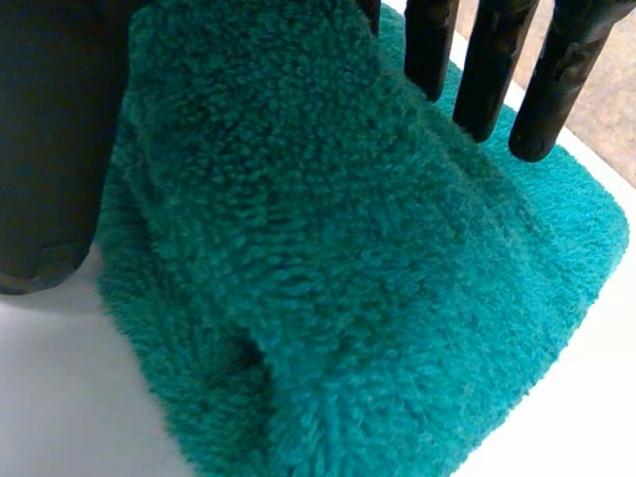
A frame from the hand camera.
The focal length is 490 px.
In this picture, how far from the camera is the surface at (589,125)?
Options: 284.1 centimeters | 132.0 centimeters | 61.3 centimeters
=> 61.3 centimeters
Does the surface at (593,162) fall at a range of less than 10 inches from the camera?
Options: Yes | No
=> No
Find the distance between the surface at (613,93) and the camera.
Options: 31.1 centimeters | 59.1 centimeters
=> 59.1 centimeters
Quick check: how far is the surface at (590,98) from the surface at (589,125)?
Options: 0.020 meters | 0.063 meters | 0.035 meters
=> 0.035 meters
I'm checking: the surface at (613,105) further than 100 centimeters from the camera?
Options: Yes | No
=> No
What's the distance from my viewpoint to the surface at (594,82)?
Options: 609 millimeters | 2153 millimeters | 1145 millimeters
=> 609 millimeters
